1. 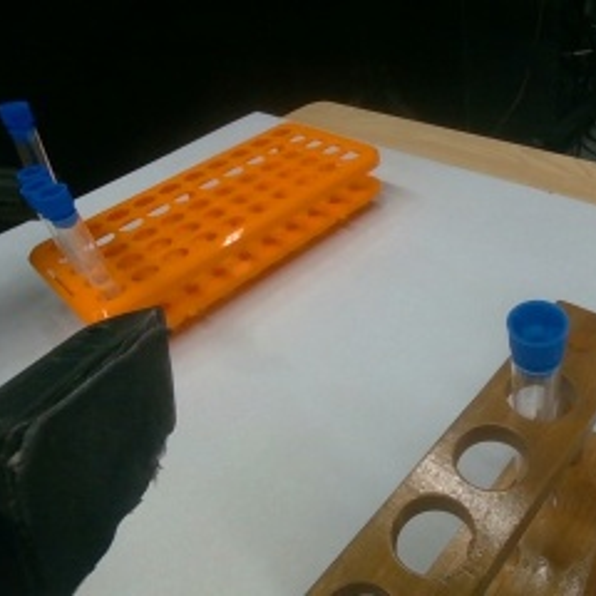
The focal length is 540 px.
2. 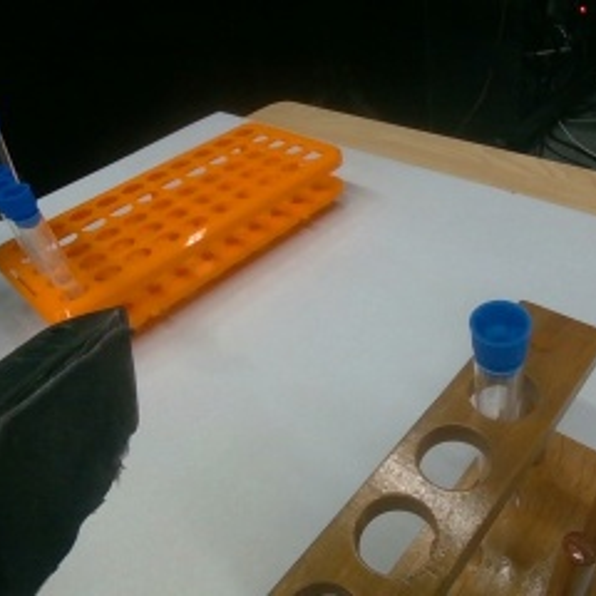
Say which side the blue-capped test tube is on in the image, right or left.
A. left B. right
B.
